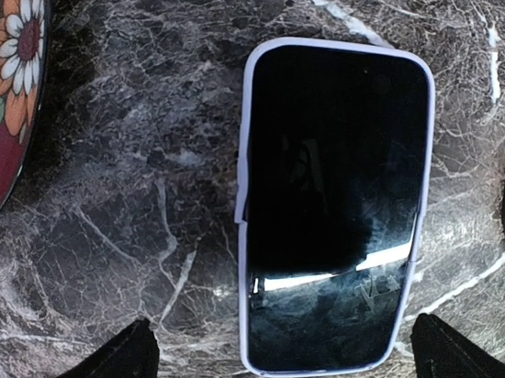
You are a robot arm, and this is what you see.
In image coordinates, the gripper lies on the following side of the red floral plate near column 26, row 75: right.
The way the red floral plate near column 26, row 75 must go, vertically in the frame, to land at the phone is down.
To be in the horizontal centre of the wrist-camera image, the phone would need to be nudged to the left.
